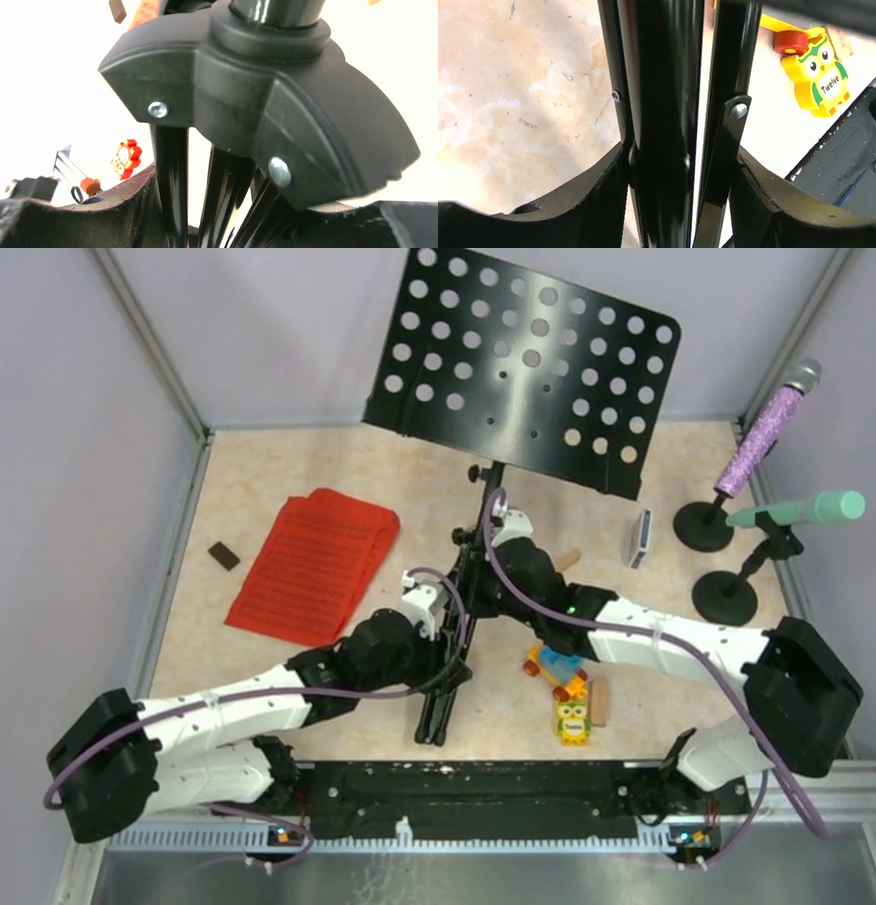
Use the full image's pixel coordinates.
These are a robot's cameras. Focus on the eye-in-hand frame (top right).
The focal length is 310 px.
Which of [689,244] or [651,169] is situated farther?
[689,244]

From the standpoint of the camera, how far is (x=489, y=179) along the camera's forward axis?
0.633ft

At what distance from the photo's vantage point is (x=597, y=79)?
8.46 inches

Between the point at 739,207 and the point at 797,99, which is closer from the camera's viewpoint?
the point at 739,207

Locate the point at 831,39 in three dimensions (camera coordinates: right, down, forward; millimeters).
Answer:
(166, -81, 280)

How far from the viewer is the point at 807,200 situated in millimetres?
80

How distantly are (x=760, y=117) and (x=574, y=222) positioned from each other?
229mm

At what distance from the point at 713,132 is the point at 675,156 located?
0.71 inches

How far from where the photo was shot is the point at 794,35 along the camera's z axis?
0.252 m

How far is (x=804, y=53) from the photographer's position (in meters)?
0.262

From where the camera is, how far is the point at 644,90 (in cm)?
8.6

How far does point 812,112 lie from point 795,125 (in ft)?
0.075

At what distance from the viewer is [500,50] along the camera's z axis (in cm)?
19.3

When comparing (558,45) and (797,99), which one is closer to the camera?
(558,45)

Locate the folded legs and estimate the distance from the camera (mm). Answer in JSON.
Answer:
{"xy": [672, 110], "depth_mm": 89}

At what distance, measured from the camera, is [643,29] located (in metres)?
0.075

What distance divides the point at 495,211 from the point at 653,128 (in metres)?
0.148

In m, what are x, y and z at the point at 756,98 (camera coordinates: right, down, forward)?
(0.087, -0.023, 0.265)
